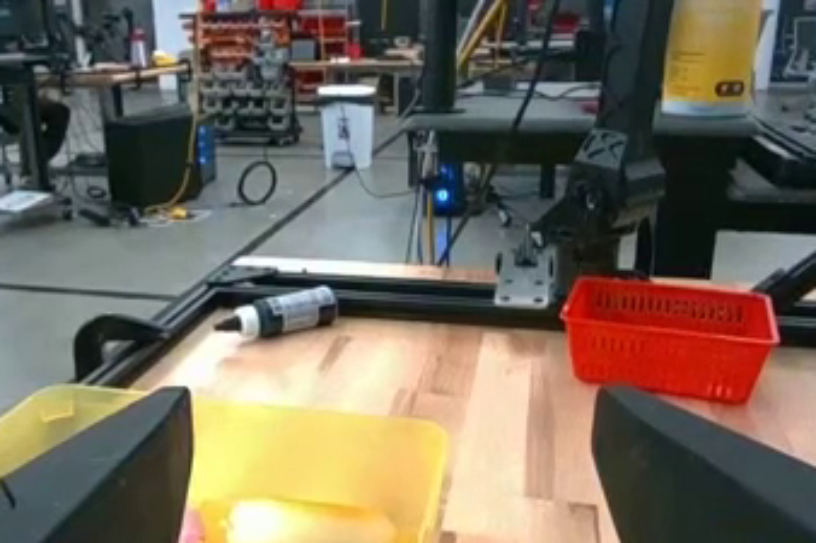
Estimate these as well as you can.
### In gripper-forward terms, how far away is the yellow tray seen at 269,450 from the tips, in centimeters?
30.8 centimeters

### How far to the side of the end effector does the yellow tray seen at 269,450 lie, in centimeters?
4.7 centimeters to the left

